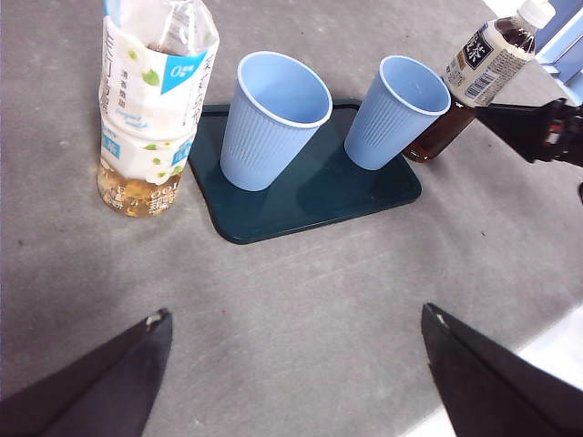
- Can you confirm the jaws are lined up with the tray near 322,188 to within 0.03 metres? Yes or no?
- No
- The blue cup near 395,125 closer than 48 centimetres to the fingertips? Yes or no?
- Yes
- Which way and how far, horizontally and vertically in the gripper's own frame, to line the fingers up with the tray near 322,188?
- Go 3 centimetres to the right and 5 centimetres down.
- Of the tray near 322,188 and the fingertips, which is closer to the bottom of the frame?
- The fingertips are closer to the bottom edge than the tray near 322,188.
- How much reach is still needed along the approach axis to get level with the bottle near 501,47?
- About 33 centimetres, forward only.
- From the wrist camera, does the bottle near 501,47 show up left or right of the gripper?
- I'd say right.
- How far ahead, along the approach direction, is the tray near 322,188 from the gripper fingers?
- I'd say 32 centimetres.
